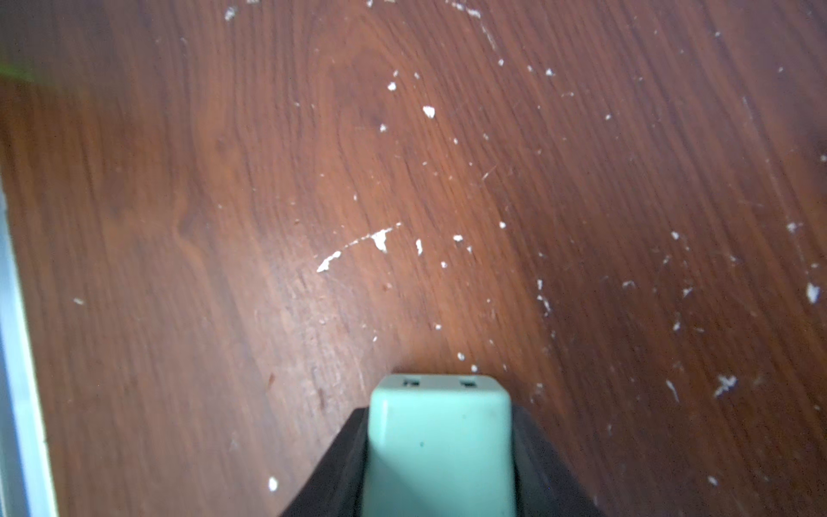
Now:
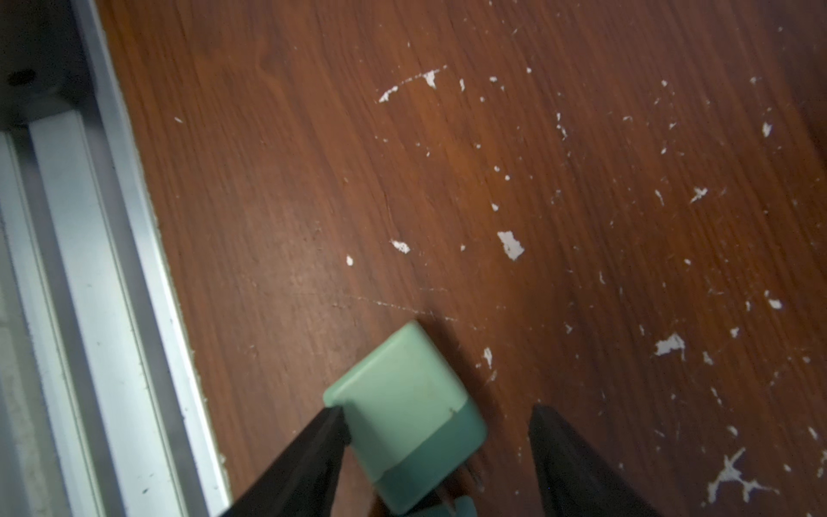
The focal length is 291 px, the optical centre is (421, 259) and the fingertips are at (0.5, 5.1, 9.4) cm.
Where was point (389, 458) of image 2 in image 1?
out of view
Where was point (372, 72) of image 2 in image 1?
[310, 234]
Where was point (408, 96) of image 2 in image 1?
[353, 263]
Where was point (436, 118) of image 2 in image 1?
[386, 291]
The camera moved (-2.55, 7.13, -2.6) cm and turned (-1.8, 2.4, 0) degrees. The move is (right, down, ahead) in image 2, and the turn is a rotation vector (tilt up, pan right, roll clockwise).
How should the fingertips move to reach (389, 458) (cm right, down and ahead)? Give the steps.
Same point in image 1: out of view, so can't triangulate
Depth by eye ≈ 9.6 cm
Right of the camera ≈ -1.1 cm
Down from the camera ≈ 6.2 cm
From the fingertips = (right, down, depth) − fingertips = (-1.1, 6.2, 9.6) − (0.5, 5.1, 9.4) = (-1.6, 1.1, 0.2) cm
Between the fingers? maybe
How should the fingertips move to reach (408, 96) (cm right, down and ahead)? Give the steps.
Same point in image 1: (353, 263)
Lens distortion: small
Corrected for the turn = (353, 263) rotated by (1.8, -2.4, 0) degrees = (340, 254)
Disparity in y = 254 − 96 = 158 px
Pixels from centre = 254 − 259 = -5 px
Depth = (focal length × move down − pixels from centre × move ahead) / disparity = (291 × 7.13 − (-5) × (-2.6)) / 158 = (2074.83 − 13) / 158 = 2061.83 / 158 = 13.0 cm
Right of the camera ≈ -0.6 cm
Down from the camera ≈ -6.8 cm
From the fingertips = (right, down, depth) − fingertips = (-0.6, -6.8, 13.0) − (0.5, 5.1, 9.4) = (-1.1, -11.9, 3.6) cm
Between the fingers? no
